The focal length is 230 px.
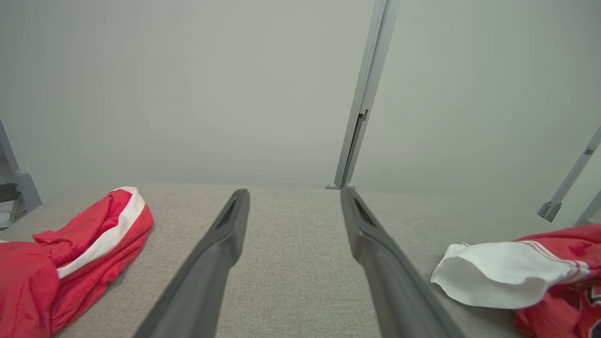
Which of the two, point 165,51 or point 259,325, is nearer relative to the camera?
point 259,325

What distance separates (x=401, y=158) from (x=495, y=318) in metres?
0.630

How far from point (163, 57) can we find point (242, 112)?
0.763 ft

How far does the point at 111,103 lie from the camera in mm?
599

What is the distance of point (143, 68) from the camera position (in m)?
0.576

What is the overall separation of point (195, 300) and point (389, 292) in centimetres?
5.1

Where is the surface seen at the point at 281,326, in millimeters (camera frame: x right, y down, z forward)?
(-19, 141, 218)

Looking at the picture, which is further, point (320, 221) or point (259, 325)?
point (320, 221)

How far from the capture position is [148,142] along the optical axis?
65.9 cm

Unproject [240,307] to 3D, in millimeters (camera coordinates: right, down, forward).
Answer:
(-61, 129, 230)

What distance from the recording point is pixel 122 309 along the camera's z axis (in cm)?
21.3

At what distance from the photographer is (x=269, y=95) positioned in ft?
2.149

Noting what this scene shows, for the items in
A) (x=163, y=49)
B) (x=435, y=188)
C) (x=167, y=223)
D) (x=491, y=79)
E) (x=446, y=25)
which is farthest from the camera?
(x=435, y=188)

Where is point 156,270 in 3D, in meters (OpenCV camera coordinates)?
(-0.164, 0.103, 0.256)

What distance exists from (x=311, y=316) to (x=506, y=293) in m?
0.203

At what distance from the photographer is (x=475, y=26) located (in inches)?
25.47

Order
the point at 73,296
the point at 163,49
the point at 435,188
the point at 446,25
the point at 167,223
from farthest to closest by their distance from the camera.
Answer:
the point at 435,188
the point at 446,25
the point at 163,49
the point at 167,223
the point at 73,296

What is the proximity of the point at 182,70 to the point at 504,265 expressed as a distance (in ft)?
2.427

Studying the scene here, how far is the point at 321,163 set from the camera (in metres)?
0.778

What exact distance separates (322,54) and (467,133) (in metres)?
0.583

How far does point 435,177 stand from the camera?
0.873 m

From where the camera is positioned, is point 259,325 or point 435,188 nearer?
point 259,325

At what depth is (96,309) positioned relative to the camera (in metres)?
0.210
